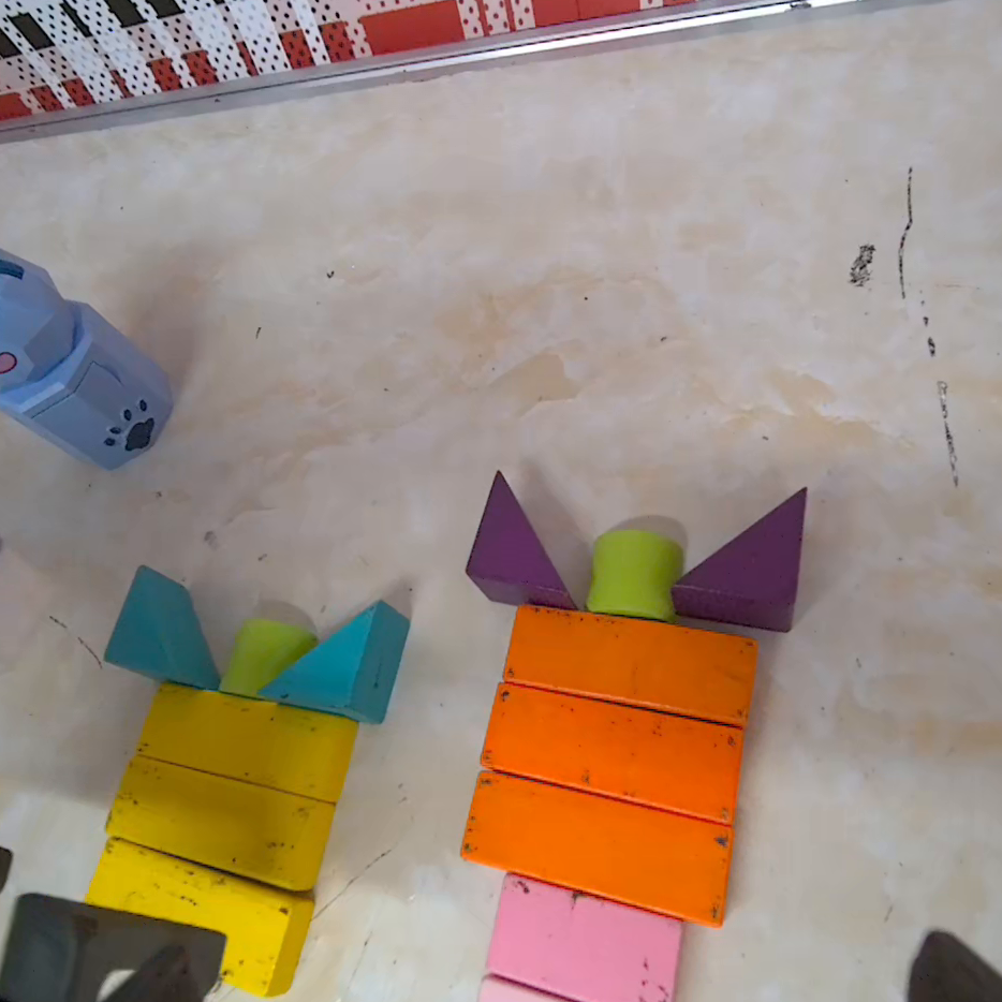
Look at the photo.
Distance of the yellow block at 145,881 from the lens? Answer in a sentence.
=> In camera coordinates, the yellow block at 145,881 has a depth of 27.6 centimeters.
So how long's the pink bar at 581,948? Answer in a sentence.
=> Measured end to end, the pink bar at 581,948 is approximately 5.8 centimeters.
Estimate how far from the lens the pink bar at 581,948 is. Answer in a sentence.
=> The z-distance from the camera to the pink bar at 581,948 is 22.9 centimeters.
